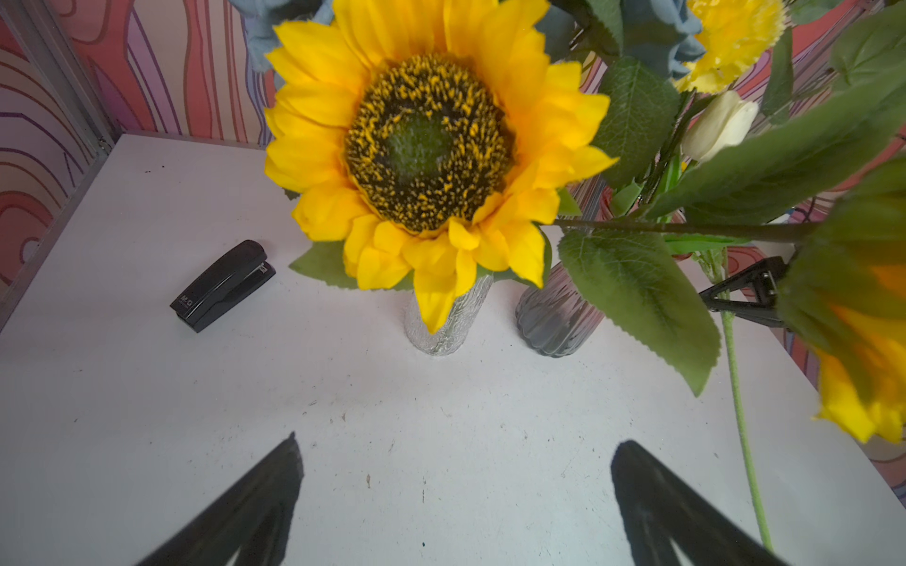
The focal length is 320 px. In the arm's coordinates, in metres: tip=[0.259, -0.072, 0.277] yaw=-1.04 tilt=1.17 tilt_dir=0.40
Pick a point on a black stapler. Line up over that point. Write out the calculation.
Black stapler: at (222, 284)
Spot straight below the gripper: (371, 522)
Error right in the picture ≈ -0.190 m
Error up in the picture ≈ 0.188 m
Picture right, in the arm's axes = (cos(yaw), sin(yaw)) = (cos(-1.04), sin(-1.04)) = (0.506, -0.862)
Picture up, in the arm's axes = (-sin(yaw), cos(yaw)) = (0.862, 0.506)
Move = error right × picture right + error up × picture up = -0.190 × (0.506, -0.862) + 0.188 × (0.862, 0.506) = (0.066, 0.259) m
Goal = tip + move = (0.259, -0.072) + (0.066, 0.259) = (0.325, 0.187) m
Length of the move = √(0.066² + 0.259²) = 0.267 m
Lined up before moving (within 0.02 m)? 0.267 ≥ 0.02, so no
